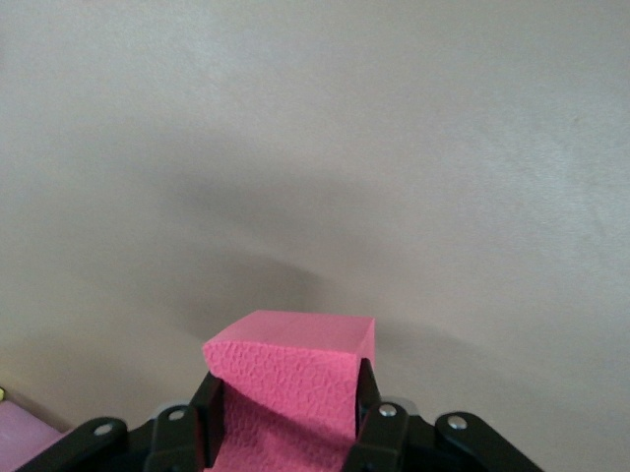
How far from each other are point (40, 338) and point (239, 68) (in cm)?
27.4

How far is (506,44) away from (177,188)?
0.732 feet

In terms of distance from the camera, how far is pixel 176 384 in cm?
29.0

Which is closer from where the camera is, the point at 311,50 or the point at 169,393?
the point at 311,50

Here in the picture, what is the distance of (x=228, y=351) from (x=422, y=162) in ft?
0.523

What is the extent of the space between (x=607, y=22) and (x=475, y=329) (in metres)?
0.182

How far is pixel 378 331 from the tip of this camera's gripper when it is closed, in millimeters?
99

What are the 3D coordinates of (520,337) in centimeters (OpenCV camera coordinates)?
(12.3, 6.1, 23.0)

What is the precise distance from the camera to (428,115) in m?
0.224

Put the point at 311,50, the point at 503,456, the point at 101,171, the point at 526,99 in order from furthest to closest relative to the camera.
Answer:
1. the point at 101,171
2. the point at 311,50
3. the point at 526,99
4. the point at 503,456

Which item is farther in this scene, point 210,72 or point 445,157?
point 210,72

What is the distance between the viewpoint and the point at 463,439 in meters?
0.099

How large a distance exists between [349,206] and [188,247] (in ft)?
0.391

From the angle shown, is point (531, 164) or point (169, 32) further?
point (169, 32)

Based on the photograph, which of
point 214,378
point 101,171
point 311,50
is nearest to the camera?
point 214,378

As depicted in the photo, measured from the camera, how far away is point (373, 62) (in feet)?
0.745

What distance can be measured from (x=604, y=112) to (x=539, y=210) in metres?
0.061

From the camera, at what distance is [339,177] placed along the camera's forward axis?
241 millimetres

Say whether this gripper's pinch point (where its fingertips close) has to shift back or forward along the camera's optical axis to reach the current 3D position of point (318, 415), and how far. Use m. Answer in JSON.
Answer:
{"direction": "back", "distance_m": 0.038}

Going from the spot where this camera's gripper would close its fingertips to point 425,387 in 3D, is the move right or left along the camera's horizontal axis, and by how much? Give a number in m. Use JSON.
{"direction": "right", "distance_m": 0.081}

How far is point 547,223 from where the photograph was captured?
21.8 centimetres

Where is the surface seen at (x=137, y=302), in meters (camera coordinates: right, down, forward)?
(-0.137, 0.049, 0.287)

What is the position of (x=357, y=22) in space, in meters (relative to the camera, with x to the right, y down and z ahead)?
(0.024, -0.129, 0.226)

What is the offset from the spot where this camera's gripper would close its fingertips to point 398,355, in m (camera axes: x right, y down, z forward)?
(0.064, 0.017, 0.085)

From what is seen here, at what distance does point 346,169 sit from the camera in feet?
0.785

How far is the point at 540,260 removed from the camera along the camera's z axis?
22.1 centimetres

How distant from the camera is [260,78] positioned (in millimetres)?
243
